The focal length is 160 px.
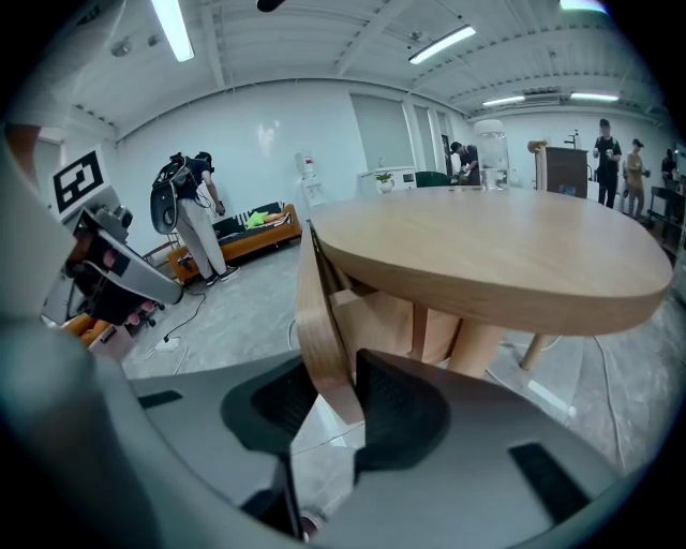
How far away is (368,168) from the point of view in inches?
106.65

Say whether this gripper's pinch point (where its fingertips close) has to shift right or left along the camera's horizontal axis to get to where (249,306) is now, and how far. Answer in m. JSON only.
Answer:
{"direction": "left", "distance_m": 0.581}

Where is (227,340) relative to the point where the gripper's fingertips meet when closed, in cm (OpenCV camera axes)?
(-56.5, 30.4, 57.3)

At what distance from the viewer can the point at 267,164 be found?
203.0cm

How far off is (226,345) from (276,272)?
77.6 centimetres

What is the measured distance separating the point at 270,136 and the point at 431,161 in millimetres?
3606

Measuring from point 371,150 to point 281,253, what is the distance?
255.0 centimetres

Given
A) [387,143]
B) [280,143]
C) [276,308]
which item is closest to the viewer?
[276,308]

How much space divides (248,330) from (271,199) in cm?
212.4

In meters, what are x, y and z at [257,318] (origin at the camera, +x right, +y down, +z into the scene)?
(-0.449, 0.265, 0.798)

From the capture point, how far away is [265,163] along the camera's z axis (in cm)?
201.4

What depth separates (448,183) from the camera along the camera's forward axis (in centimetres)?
260.7

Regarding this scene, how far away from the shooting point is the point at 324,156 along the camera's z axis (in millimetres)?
2306

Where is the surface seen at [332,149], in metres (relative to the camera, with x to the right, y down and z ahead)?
(-0.129, -2.018, 2.317)

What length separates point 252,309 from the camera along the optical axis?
2.954ft

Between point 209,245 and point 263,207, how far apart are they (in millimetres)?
1115

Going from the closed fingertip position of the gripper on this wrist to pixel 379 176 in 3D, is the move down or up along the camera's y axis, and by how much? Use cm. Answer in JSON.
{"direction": "up", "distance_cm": 47.4}

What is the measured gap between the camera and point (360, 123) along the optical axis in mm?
2356

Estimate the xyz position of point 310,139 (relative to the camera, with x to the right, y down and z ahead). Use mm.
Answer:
(-482, -2080, 2130)

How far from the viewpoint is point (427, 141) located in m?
2.98

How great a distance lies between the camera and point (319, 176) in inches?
92.47

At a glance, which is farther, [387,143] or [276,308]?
[387,143]

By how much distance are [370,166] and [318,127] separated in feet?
3.82

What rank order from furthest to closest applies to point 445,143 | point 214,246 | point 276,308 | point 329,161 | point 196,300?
point 445,143 > point 329,161 > point 214,246 > point 196,300 > point 276,308

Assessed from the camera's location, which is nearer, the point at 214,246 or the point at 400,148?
the point at 214,246

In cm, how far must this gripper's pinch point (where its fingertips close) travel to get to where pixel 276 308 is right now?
84.6

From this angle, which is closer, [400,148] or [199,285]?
[199,285]
